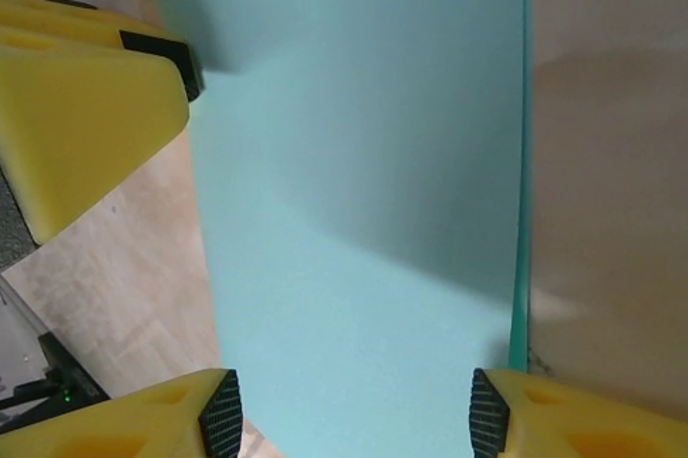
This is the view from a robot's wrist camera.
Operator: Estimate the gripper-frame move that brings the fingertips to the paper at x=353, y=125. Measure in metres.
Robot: Reaching the paper at x=353, y=125 means the fingers travel 0.000 meters left, 0.038 meters up and 0.029 meters forward.
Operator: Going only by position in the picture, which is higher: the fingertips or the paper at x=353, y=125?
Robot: The paper at x=353, y=125 is higher in the picture.
